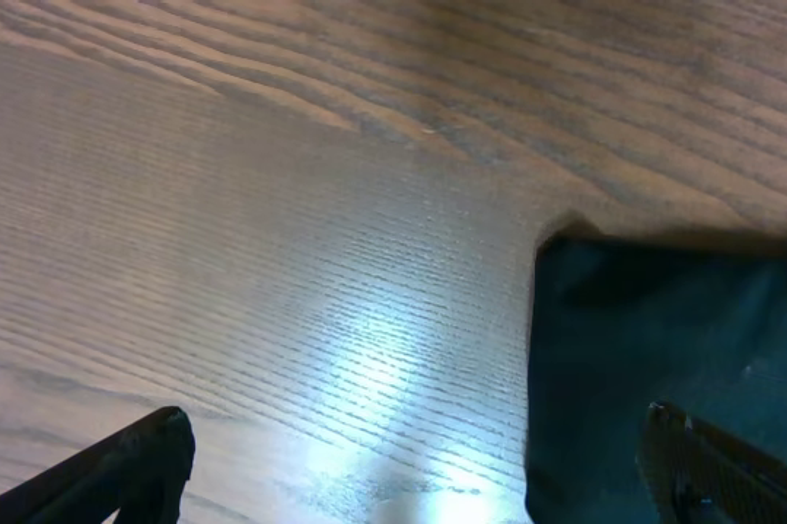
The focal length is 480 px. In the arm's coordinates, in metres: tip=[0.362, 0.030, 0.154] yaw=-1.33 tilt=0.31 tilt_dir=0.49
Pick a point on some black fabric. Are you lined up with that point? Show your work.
Black fabric: pixel (735, 336)
Where the gripper would land: (438, 276)
Error right in the picture: about 0.160 m
Error up in the picture: about -0.028 m
Picture right, in the arm's axes = (cos(yaw), sin(yaw)) = (cos(-1.33), sin(-1.33)) = (0.238, -0.971)
Picture up, in the arm's axes = (-sin(yaw), cos(yaw)) = (0.971, 0.238)
Move = error right * picture right + error up * picture up = 0.160 * (0.238, -0.971) + (-0.028) * (0.971, 0.238) = (0.011, -0.162) m
Target = tip + move = (0.362, 0.030) + (0.011, -0.162) = (0.373, -0.132) m
Length of the move = sqrt(0.011^2 + (-0.162)^2) = 0.162 m
Lined up (within 0.02 m)? 0.162 >= 0.02, so no
